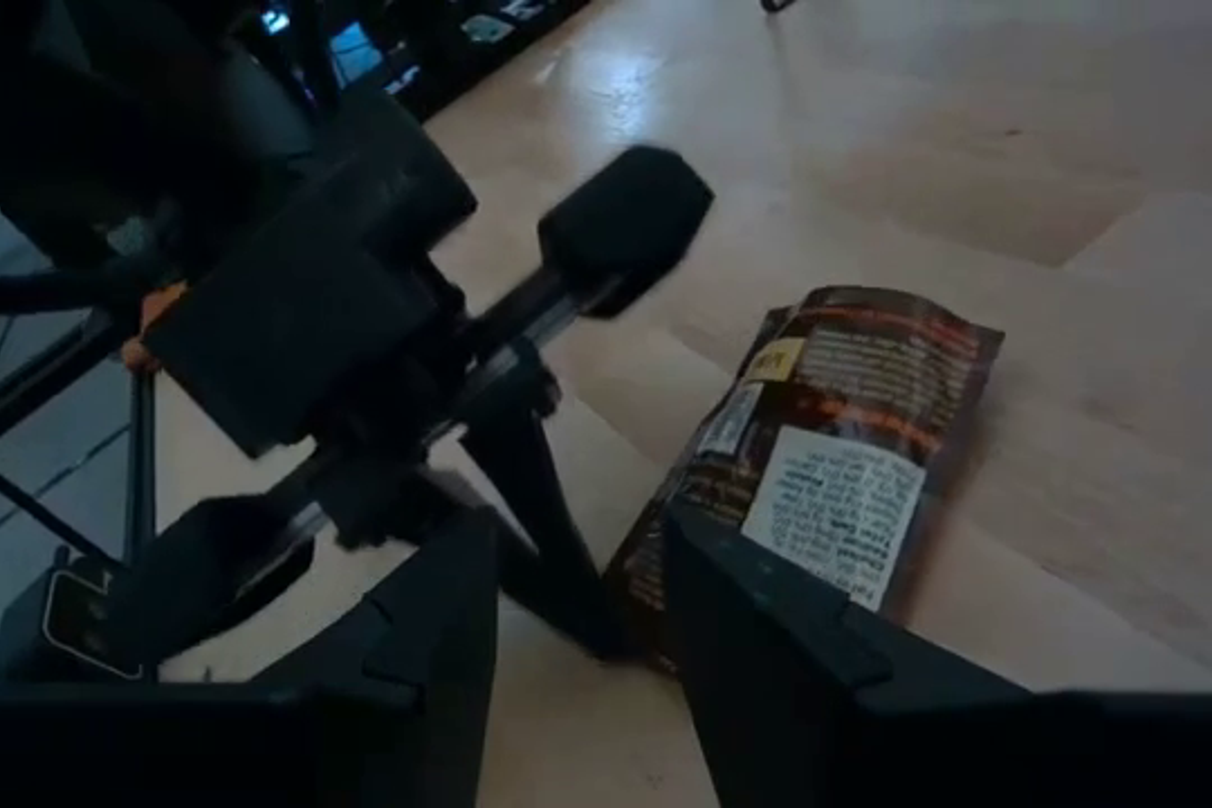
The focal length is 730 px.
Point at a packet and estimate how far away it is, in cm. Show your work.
Pixel: (820, 461)
Edge pixels: (705, 420), (916, 553)
Size in the image = sqrt((916 - 705)^2 + (553 - 420)^2) = 249 px
Real size ≈ 7.1 cm
Distance = focal length * real size / size in the image = 730 * 7.1 / 249 = 20.8 cm
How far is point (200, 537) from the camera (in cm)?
18.7
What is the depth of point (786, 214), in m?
0.306
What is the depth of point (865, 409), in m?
0.197
